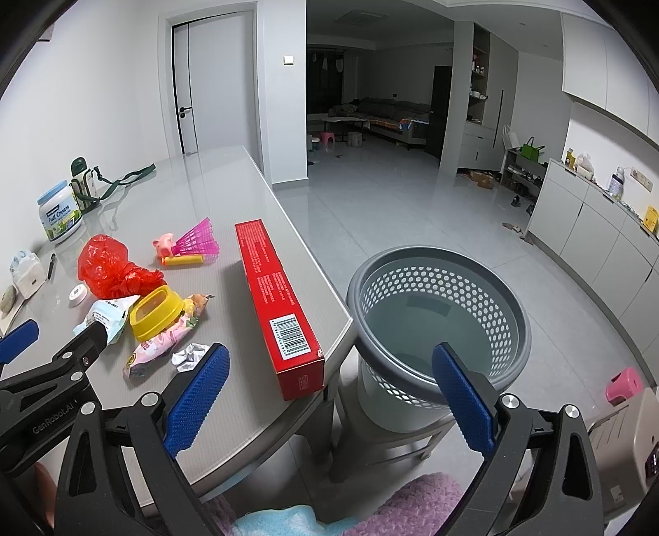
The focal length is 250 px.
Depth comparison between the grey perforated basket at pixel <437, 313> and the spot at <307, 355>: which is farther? The grey perforated basket at pixel <437, 313>.
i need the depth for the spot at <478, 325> 15.1 in.
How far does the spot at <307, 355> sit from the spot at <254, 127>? 102.1 in.
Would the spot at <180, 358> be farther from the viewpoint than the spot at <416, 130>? No.
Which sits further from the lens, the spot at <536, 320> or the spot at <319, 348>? The spot at <536, 320>.
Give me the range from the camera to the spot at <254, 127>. 82.4 in.
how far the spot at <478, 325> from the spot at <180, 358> 17.2 in.
